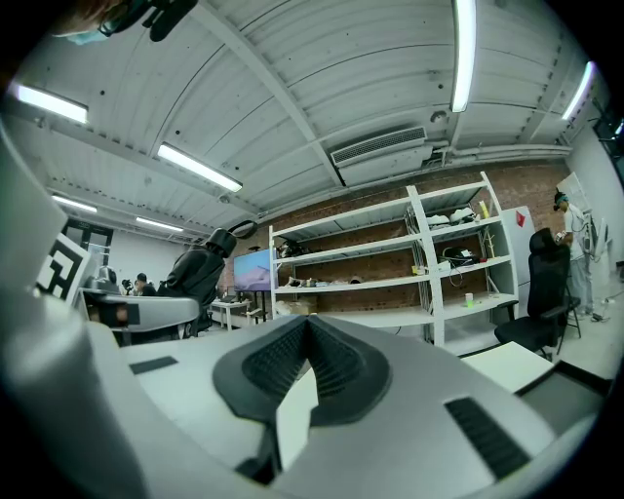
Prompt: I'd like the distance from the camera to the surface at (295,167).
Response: 7 feet

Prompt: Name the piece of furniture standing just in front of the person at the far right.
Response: A black office chair.

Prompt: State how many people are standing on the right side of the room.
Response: There is one person standing there.

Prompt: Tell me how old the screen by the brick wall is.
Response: The photo can't show how old the screen is.

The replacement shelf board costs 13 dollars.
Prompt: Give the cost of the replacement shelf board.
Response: The replacement shelf board costs 13 dollars.

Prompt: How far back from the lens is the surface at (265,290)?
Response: 7 feet

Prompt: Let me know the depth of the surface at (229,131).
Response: 4 feet

